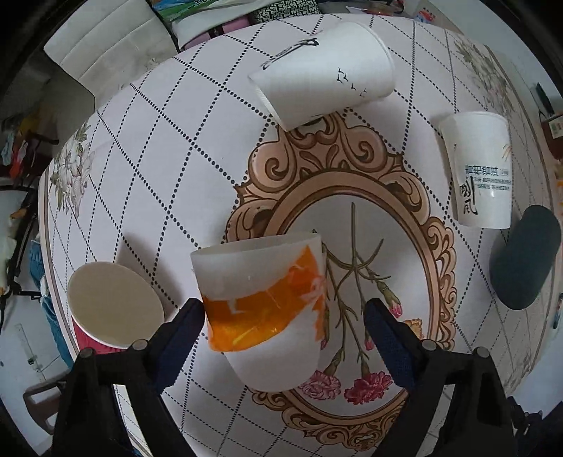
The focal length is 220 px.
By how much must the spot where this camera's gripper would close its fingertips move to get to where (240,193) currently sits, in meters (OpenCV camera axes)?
(-0.042, -0.080, 0.079)

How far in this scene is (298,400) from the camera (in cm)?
22.4

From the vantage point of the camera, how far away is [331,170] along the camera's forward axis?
200 millimetres

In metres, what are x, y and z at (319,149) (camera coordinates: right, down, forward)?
(0.036, -0.089, 0.200)

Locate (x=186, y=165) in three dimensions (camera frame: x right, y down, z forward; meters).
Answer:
(-0.106, -0.081, 0.211)

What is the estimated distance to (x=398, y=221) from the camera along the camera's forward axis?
0.198 metres

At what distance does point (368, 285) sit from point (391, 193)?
98mm

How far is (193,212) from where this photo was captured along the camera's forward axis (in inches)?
8.46

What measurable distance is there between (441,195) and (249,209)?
21.3 cm

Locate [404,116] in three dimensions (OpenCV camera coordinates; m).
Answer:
(0.139, -0.140, 0.188)

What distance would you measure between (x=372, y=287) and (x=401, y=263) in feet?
0.132

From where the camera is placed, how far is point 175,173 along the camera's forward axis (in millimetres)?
212

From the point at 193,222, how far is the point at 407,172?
23.5 centimetres

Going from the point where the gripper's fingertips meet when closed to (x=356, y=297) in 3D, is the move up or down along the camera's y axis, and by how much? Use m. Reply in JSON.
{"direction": "down", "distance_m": 0.026}

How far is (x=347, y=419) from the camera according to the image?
0.716 ft

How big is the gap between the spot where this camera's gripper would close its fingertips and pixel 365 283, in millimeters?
112

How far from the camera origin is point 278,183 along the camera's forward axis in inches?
8.11

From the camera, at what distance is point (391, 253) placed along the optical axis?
200 millimetres

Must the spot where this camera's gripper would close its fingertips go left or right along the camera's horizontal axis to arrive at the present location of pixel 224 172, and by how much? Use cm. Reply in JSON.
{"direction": "left", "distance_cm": 6.0}

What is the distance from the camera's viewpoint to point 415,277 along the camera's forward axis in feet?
0.657

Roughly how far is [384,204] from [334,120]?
0.102 m

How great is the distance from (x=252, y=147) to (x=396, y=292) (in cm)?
21.3
